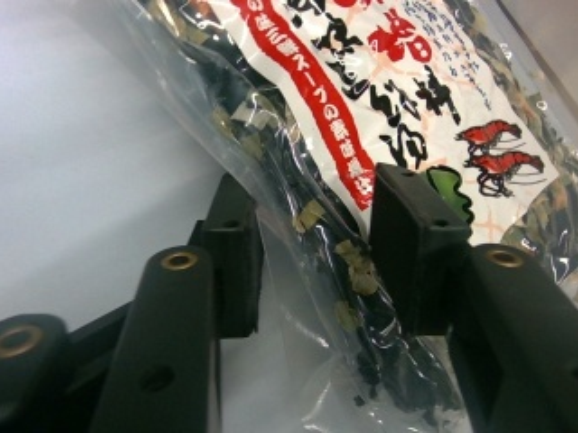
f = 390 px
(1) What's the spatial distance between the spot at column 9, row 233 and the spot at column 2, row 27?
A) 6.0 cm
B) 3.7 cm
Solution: A) 6.0 cm
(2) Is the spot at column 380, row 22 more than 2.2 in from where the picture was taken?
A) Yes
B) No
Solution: A) Yes
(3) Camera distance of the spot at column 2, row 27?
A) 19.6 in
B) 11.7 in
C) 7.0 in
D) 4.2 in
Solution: D) 4.2 in
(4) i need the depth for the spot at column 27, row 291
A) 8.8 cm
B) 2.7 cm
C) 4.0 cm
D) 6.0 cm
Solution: A) 8.8 cm
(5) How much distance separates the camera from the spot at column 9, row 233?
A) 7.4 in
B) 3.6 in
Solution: B) 3.6 in
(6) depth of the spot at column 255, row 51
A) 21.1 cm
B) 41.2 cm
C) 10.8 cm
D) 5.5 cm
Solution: C) 10.8 cm
